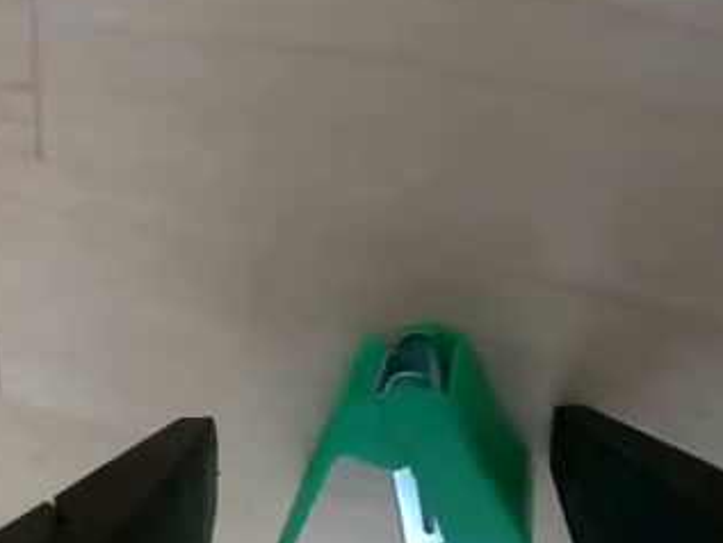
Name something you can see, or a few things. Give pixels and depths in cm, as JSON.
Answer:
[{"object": "green staple remover", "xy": [425, 462], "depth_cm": 9.5}, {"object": "desk", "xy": [498, 101], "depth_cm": 9.1}]

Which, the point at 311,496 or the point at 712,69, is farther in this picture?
the point at 311,496

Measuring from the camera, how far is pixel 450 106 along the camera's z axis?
92 millimetres

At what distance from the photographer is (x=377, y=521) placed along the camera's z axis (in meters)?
0.115

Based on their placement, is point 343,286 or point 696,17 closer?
point 696,17

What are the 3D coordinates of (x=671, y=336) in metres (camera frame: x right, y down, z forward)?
(0.040, 0.009, 0.098)

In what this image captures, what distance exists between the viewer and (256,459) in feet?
0.393

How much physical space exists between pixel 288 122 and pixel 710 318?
0.195 ft

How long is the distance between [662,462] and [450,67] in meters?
0.052

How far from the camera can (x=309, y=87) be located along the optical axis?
9.5cm

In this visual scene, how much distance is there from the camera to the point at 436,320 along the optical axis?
10.4cm

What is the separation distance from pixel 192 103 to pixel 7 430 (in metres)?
0.073

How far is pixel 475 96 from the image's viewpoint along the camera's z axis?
3.59 inches

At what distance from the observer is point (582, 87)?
0.290ft

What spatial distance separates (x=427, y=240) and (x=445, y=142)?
1.3cm

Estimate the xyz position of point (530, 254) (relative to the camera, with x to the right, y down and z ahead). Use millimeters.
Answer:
(22, -2, 98)

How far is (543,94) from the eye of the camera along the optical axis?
0.089m
